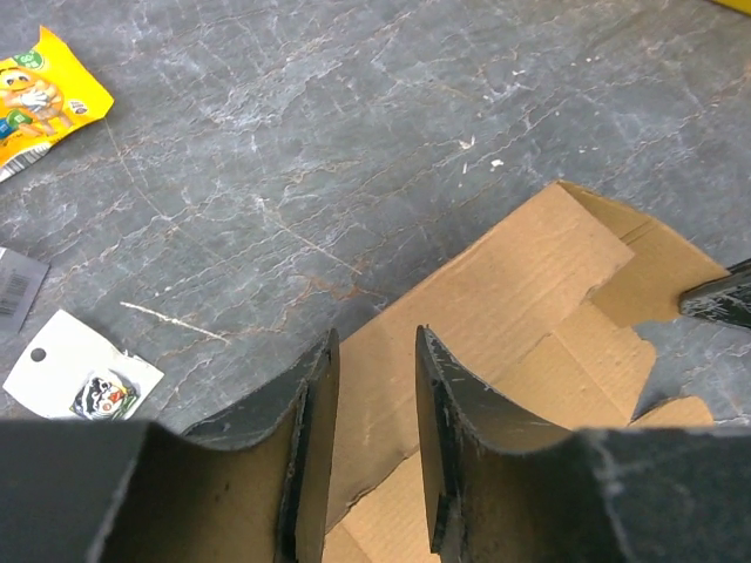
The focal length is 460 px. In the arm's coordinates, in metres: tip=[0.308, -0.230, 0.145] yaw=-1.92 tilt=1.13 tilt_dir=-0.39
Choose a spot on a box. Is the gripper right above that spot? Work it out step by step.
Box: at (546, 296)
Going straight down, the gripper lands at: (374, 344)
Gap right in the picture ≈ 0.074 m
Gap up in the picture ≈ 0.024 m
Picture right, in the arm's axes = (cos(yaw), sin(yaw)) = (cos(-1.92), sin(-1.92)) = (-0.342, -0.940)
Picture up, in the arm's axes = (-sin(yaw), cos(yaw)) = (0.940, -0.342)
Move = gap right × picture right + gap up × picture up = 0.074 × (-0.342, -0.940) + 0.024 × (0.940, -0.342) = (-0.003, -0.078) m
Target = tip + move = (0.308, -0.230) + (-0.003, -0.078) = (0.305, -0.308) m
Distance to move = √((-0.003)² + (-0.078)²) = 0.078 m
Lined up (within 0.02 m)? 0.078 ≥ 0.02, so no
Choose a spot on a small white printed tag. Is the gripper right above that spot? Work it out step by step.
Small white printed tag: at (72, 374)
Going straight down, the gripper lands at: (374, 344)
Gap right in the picture ≈ -0.156 m
Gap up in the picture ≈ -0.004 m
Picture right, in the arm's axes = (cos(yaw), sin(yaw)) = (cos(-1.92), sin(-1.92)) = (-0.342, -0.940)
Picture up, in the arm's axes = (-sin(yaw), cos(yaw)) = (0.940, -0.342)
Move = gap right × picture right + gap up × picture up = -0.156 × (-0.342, -0.940) + (-0.004) × (0.940, -0.342) = (0.050, 0.148) m
Target = tip + move = (0.308, -0.230) + (0.050, 0.148) = (0.358, -0.082) m
Distance to move = √(0.050² + 0.148²) = 0.156 m
Lined up (within 0.02 m)? 0.156 ≥ 0.02, so no
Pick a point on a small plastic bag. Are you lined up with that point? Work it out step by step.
Small plastic bag: at (51, 96)
Going straight down, the gripper lands at: (374, 344)
Gap right in the picture ≈ -0.184 m
Gap up in the picture ≈ 0.157 m
Picture right, in the arm's axes = (cos(yaw), sin(yaw)) = (cos(-1.92), sin(-1.92)) = (-0.342, -0.940)
Picture up, in the arm's axes = (-sin(yaw), cos(yaw)) = (0.940, -0.342)
Move = gap right × picture right + gap up × picture up = -0.184 × (-0.342, -0.940) + 0.157 × (0.940, -0.342) = (0.211, 0.119) m
Target = tip + move = (0.308, -0.230) + (0.211, 0.119) = (0.519, -0.111) m
Distance to move = √(0.211² + 0.119²) = 0.242 m
Lined up (within 0.02 m)? 0.242 ≥ 0.02, so no
